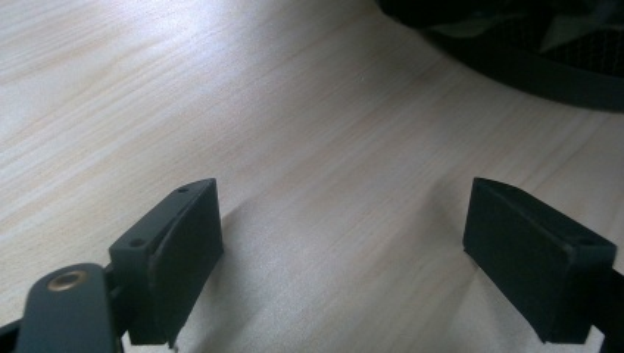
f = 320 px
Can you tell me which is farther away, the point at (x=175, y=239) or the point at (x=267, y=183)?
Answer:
The point at (x=267, y=183)
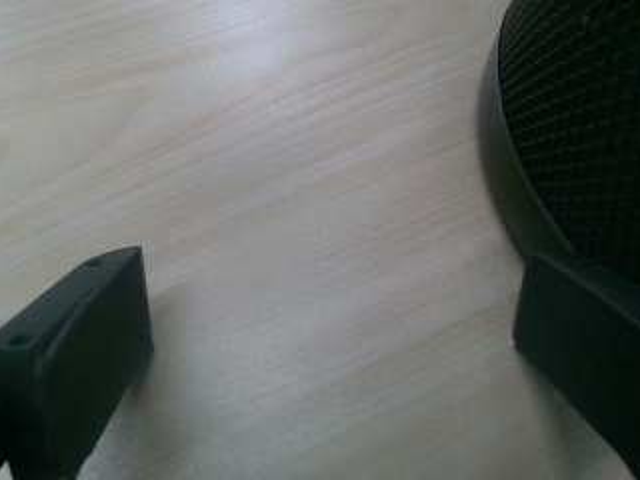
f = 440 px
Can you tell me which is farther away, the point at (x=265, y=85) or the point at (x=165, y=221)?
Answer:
The point at (x=265, y=85)
